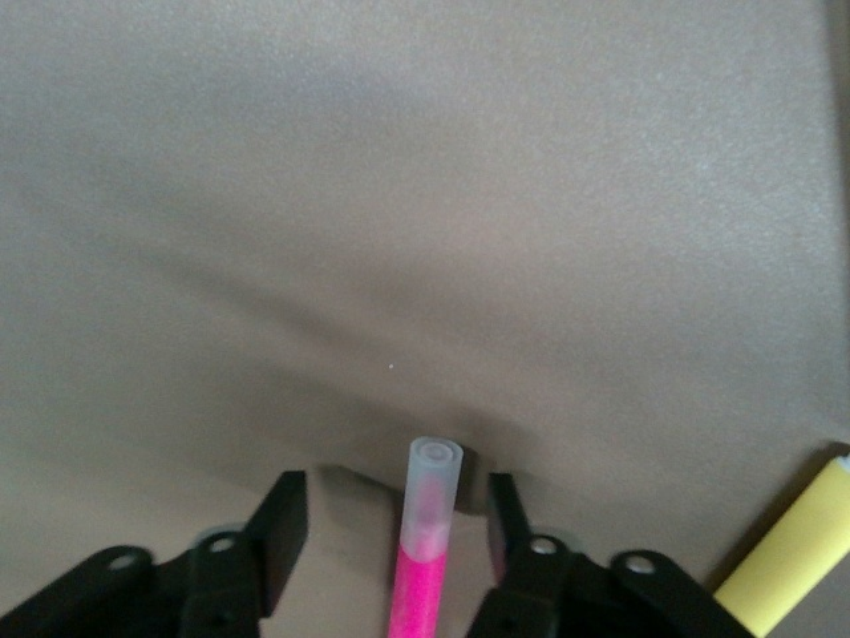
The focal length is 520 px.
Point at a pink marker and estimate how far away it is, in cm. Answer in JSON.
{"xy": [434, 457], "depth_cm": 15.0}
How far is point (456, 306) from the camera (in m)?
0.14
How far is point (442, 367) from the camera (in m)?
0.15
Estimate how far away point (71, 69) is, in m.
0.13
